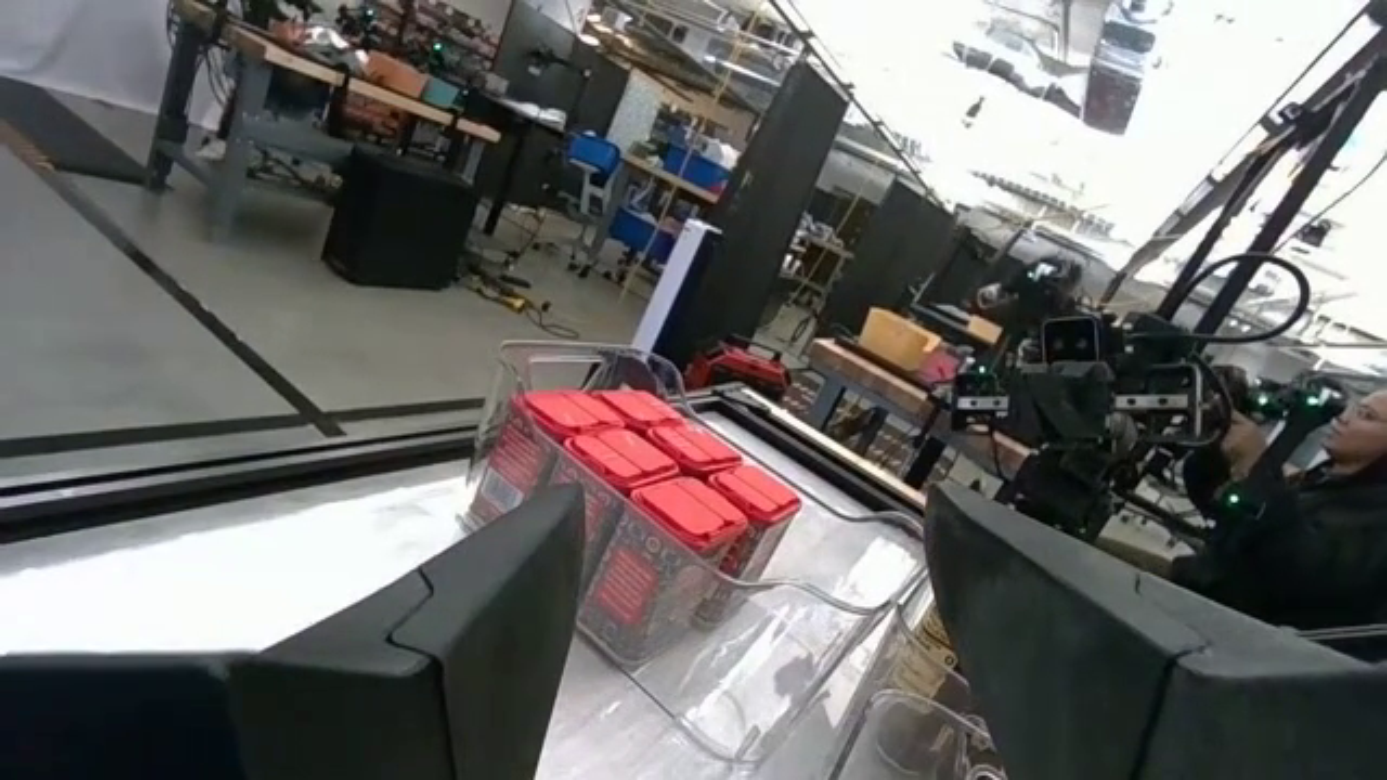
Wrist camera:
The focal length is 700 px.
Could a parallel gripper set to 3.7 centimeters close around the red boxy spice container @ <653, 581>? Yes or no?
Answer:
No.
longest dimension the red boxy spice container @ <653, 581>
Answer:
Approximately 9.8 centimeters.
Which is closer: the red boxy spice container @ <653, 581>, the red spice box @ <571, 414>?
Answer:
The red boxy spice container, it seems.
